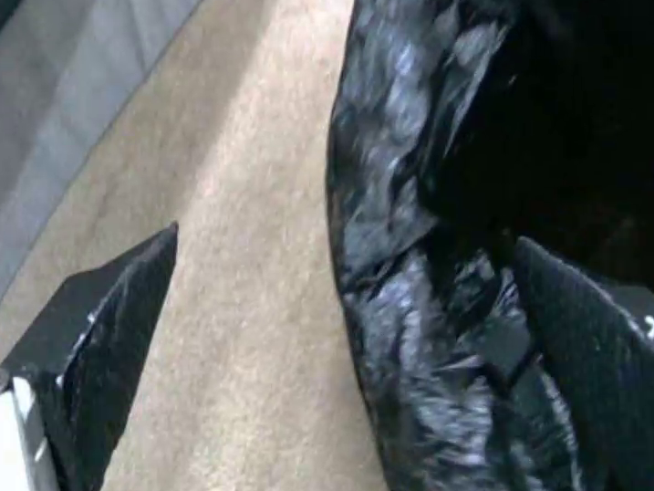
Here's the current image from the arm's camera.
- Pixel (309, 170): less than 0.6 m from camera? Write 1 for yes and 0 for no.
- 1
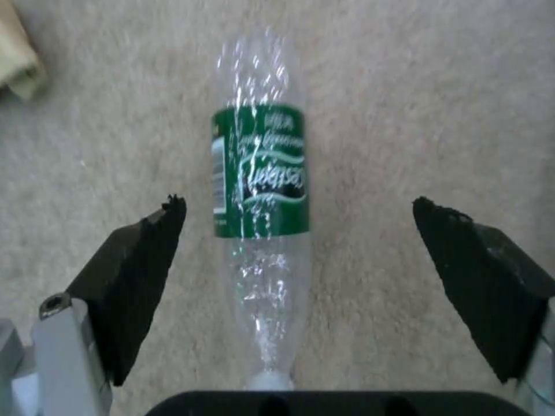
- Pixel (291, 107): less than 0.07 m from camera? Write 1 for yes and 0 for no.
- 0
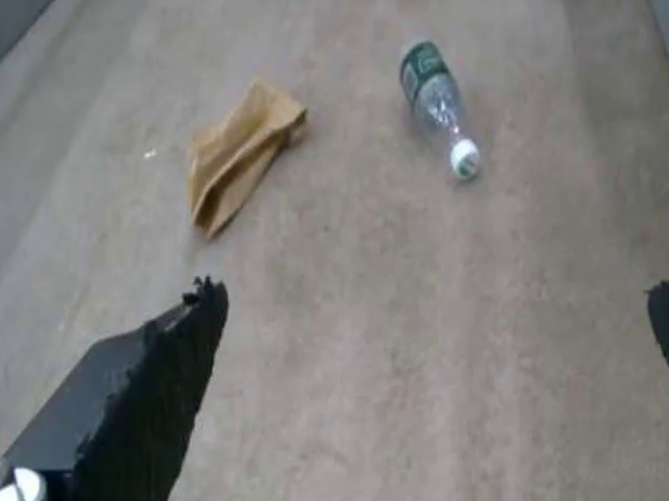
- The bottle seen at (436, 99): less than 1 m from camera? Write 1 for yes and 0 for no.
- 1
